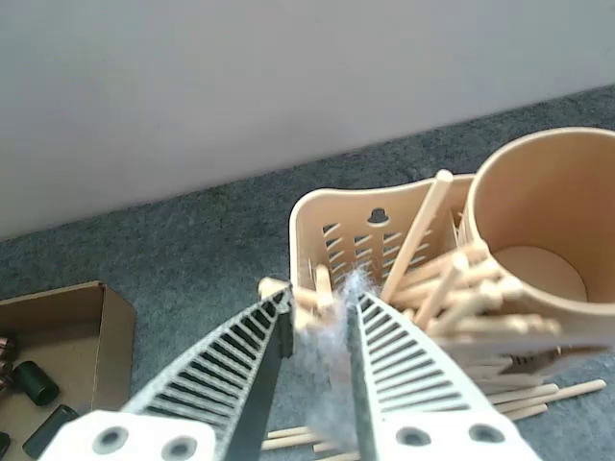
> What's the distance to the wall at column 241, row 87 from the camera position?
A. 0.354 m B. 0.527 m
A
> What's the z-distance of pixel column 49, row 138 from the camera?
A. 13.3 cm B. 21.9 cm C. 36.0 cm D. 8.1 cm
C
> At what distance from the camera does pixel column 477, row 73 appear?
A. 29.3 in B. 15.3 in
B
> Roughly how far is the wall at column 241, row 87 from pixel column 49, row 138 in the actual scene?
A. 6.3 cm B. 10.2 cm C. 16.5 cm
C
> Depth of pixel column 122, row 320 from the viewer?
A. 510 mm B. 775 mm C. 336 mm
C
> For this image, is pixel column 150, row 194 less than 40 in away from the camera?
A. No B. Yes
B
